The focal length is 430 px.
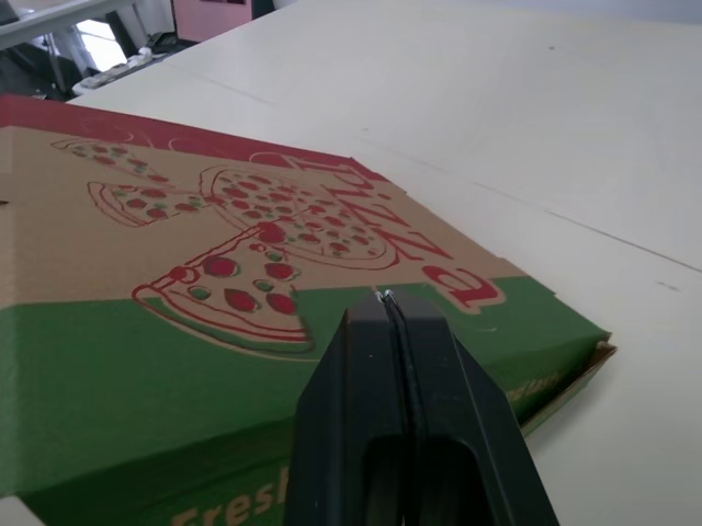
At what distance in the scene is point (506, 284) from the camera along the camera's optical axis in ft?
0.686

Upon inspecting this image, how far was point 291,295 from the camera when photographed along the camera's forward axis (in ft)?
0.442

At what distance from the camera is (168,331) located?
100mm

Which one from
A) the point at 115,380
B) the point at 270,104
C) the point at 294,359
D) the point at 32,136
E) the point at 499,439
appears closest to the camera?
the point at 499,439

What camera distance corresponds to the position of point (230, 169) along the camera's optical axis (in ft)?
0.704

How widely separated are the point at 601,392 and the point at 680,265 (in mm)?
118

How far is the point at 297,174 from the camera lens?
0.246 m

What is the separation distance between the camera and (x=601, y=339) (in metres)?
0.200

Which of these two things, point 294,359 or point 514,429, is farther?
point 294,359

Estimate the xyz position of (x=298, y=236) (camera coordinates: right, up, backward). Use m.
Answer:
(-0.022, 0.012, -0.177)

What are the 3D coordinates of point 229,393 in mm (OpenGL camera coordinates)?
(-26, -27, -90)

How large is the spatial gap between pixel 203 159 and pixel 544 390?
19.2cm

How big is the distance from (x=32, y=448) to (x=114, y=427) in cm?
1.1

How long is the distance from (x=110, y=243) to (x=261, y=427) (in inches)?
3.05

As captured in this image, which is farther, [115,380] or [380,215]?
[380,215]

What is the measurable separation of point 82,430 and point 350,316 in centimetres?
4.9

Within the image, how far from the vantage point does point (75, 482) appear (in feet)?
0.210

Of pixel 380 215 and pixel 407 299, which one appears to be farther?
pixel 380 215

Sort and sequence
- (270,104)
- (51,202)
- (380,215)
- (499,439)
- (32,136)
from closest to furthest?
(499,439)
(51,202)
(32,136)
(380,215)
(270,104)

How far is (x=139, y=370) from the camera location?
0.283 feet

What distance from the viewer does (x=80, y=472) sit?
0.065 meters

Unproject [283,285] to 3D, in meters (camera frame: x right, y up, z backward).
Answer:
(-0.022, -0.007, -0.139)

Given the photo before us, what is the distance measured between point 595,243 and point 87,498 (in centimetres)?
30.7
